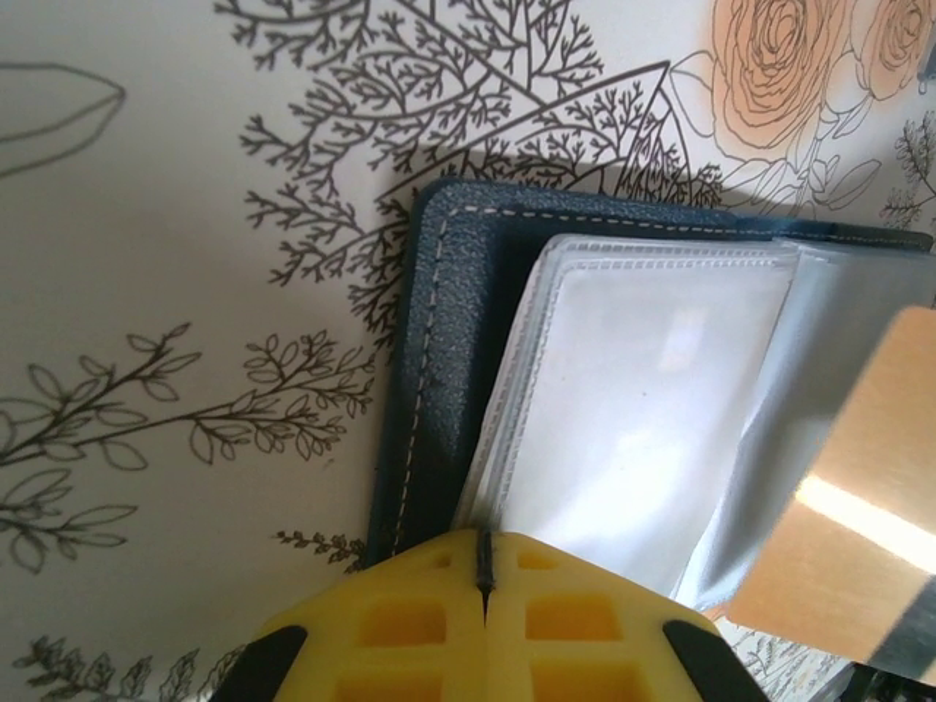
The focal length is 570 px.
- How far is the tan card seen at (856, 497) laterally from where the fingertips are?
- Right 0.074 m.
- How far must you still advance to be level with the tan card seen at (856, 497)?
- 0.019 m.
